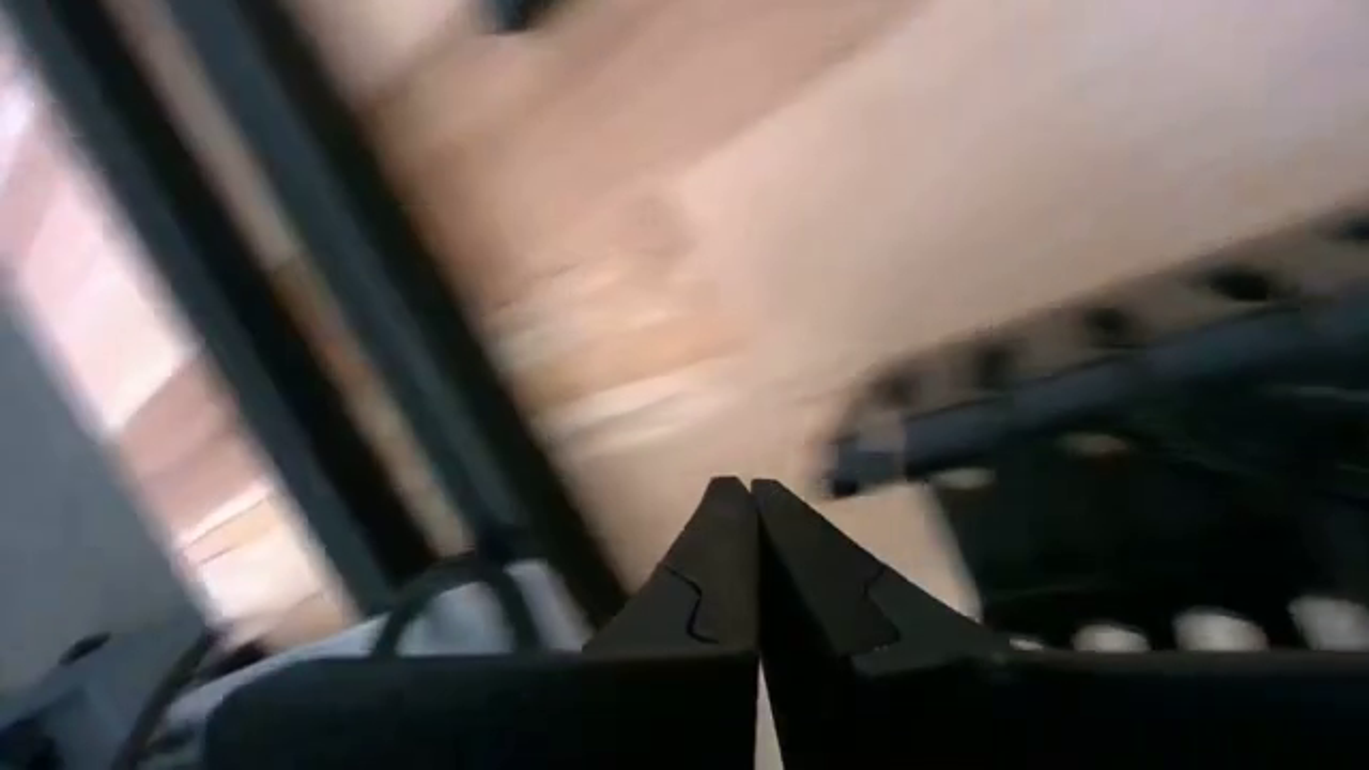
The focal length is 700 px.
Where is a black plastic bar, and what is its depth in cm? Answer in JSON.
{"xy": [202, 257], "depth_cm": 16.7}
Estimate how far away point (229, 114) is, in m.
0.148
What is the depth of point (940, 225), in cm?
11.5
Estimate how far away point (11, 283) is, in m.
0.224
